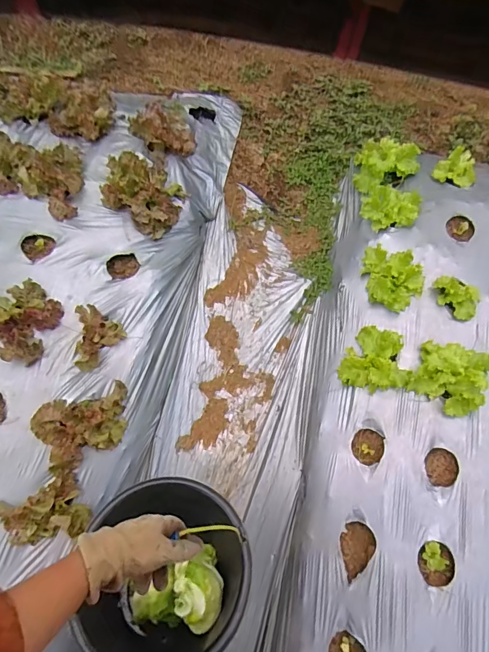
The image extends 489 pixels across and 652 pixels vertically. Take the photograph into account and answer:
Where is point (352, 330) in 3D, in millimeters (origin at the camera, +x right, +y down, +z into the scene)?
(273, 11, 1041)

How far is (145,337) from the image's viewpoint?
1.004 m

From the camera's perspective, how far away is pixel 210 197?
1195mm

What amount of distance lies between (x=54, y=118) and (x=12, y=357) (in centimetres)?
65.4

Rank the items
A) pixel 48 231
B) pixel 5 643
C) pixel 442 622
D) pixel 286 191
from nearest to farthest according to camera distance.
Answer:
pixel 5 643, pixel 442 622, pixel 48 231, pixel 286 191

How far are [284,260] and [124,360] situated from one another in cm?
53.5

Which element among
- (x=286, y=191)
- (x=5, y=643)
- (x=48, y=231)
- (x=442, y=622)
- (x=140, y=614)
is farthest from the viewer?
(x=286, y=191)

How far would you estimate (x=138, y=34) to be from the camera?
4.524ft

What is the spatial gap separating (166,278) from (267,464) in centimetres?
53.6

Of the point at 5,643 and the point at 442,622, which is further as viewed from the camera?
the point at 442,622

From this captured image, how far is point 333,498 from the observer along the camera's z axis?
3.024 ft

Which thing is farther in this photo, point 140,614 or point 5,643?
point 140,614

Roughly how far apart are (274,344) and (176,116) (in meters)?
0.690

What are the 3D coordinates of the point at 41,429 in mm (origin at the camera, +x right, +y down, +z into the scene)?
(-436, 222, 887)

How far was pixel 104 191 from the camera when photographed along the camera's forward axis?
1.030 metres

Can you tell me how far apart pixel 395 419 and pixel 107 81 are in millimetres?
1304

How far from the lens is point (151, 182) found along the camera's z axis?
1070 mm

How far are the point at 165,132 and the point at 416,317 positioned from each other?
32.14 inches

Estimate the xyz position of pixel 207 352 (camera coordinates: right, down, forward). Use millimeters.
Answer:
(-99, 73, 1122)

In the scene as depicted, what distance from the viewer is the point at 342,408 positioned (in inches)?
38.36

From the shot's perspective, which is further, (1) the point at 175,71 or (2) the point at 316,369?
(1) the point at 175,71

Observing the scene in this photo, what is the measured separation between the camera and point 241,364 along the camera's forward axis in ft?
3.684

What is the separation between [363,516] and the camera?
889mm
